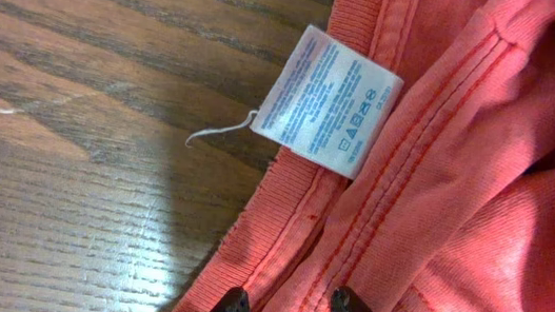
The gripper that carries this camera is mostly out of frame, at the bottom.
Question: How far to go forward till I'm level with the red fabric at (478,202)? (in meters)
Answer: 0.012

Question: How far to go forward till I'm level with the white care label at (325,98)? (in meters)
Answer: 0.033

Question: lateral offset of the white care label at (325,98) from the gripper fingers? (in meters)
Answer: 0.011 to the right

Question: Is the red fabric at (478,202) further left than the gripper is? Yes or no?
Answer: no

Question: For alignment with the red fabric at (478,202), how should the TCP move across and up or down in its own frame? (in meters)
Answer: 0.053 to the right, then 0.025 up

